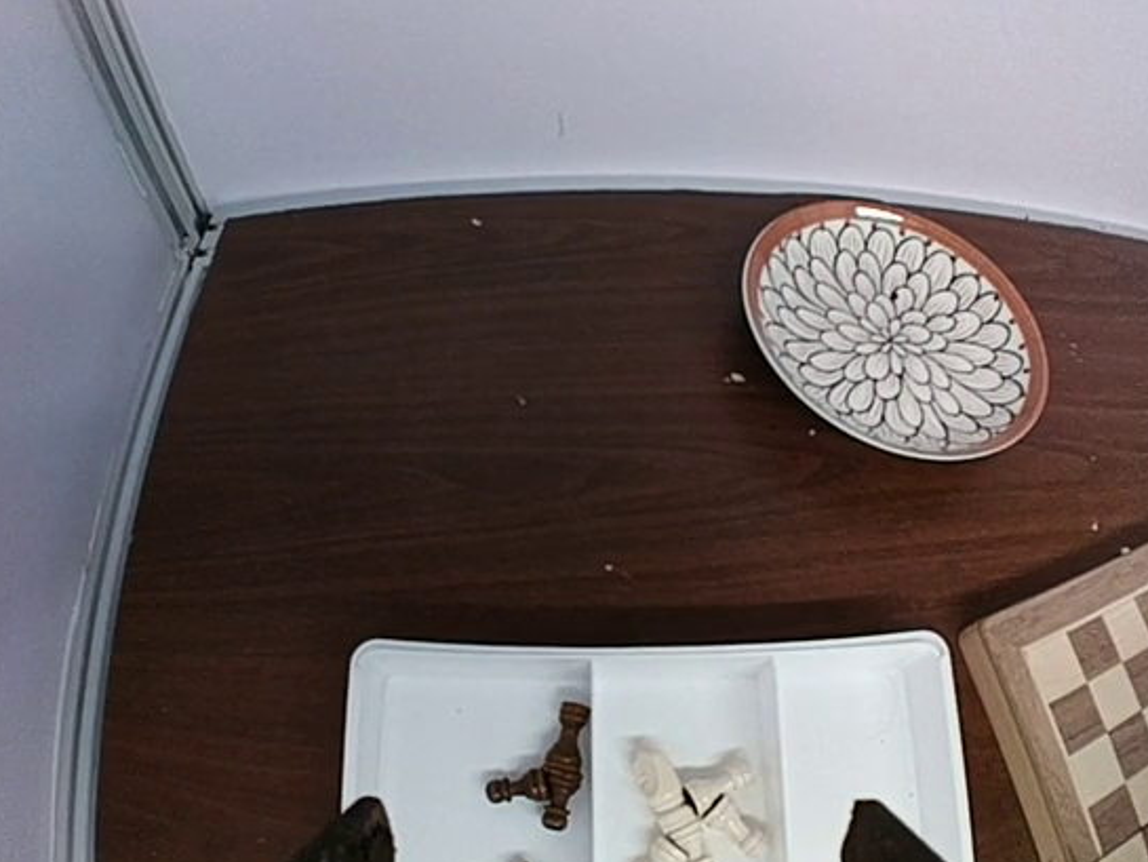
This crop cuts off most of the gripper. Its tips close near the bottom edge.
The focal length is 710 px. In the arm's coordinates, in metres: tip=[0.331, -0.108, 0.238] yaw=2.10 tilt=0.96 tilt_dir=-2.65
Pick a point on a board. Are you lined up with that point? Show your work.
Board: at (1121, 679)
Going straight down, the gripper lands at: (592, 850)
Gap right in the image ≈ 0.284 m
Gap up in the image ≈ 0.061 m
Image right, in the arm's axes = (cos(yaw), sin(yaw)) = (cos(2.10), sin(2.10)) = (-0.505, 0.863)
Image up, in the arm's axes = (-sin(yaw), cos(yaw)) = (-0.863, -0.505)
Move = gap right × image right + gap up × image up = 0.284 × (-0.505, 0.863) + 0.061 × (-0.863, -0.505) = (-0.196, 0.214) m
Target = tip + move = (0.331, -0.108) + (-0.196, 0.214) = (0.135, 0.106) m
Distance to move = √((-0.196)² + 0.214²) = 0.290 m
Lined up (within 0.02 m)? 0.290 ≥ 0.02, so no
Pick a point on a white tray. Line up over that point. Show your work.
White tray: at (839, 721)
Going straight down, the gripper lands at: (592, 850)
Gap right in the image ≈ 0.118 m
Gap up in the image ≈ 0.059 m
Image right, in the arm's axes = (cos(yaw), sin(yaw)) = (cos(2.10), sin(2.10)) = (-0.505, 0.863)
Image up, in the arm's axes = (-sin(yaw), cos(yaw)) = (-0.863, -0.505)
Move = gap right × image right + gap up × image up = 0.118 × (-0.505, 0.863) + 0.059 × (-0.863, -0.505) = (-0.111, 0.072) m
Target = tip + move = (0.331, -0.108) + (-0.111, 0.072) = (0.220, -0.036) m
Distance to move = √((-0.111)² + 0.072²) = 0.132 m
Already lined up (within 0.02 m)? 0.132 ≥ 0.02, so no
